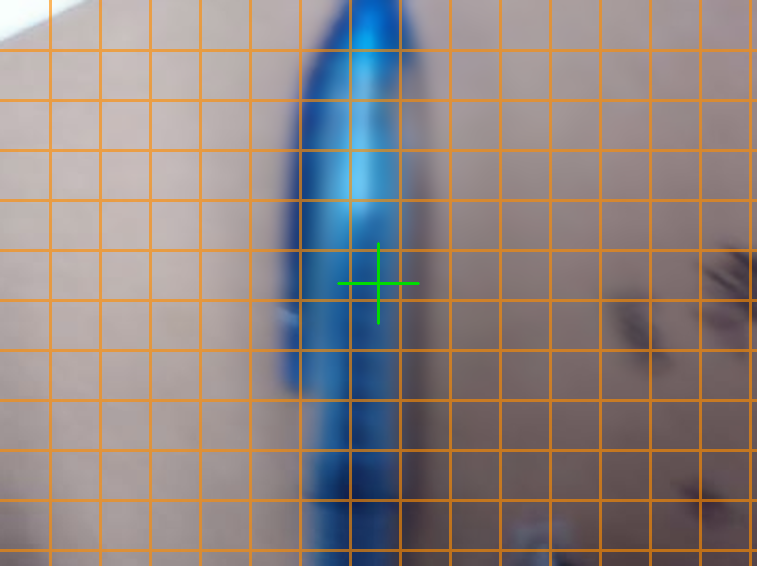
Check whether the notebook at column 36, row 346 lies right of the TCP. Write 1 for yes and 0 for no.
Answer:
0
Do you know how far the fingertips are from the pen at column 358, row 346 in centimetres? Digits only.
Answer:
3.5
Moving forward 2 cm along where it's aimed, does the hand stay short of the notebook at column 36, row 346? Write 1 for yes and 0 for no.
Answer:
1
